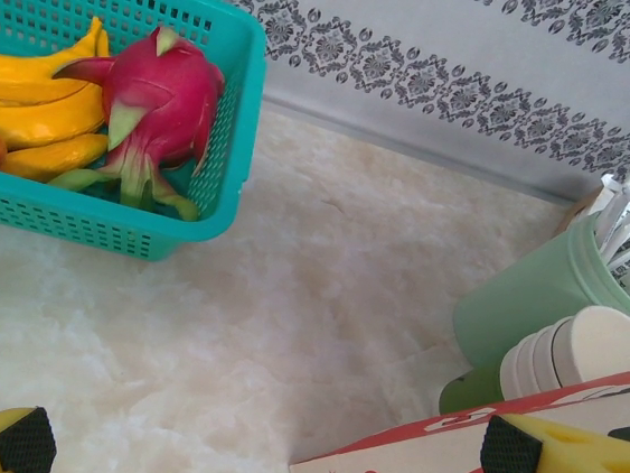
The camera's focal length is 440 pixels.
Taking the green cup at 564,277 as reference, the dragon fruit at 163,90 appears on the left side in the photo.
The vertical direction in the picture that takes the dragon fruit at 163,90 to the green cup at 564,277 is down.
